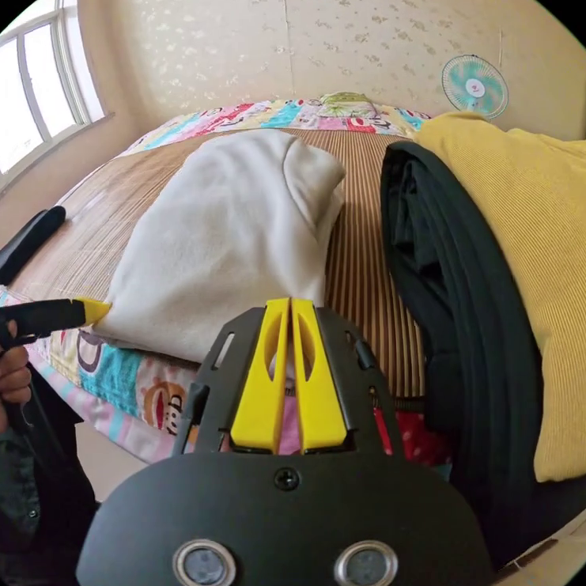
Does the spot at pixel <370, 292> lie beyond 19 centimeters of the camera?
yes

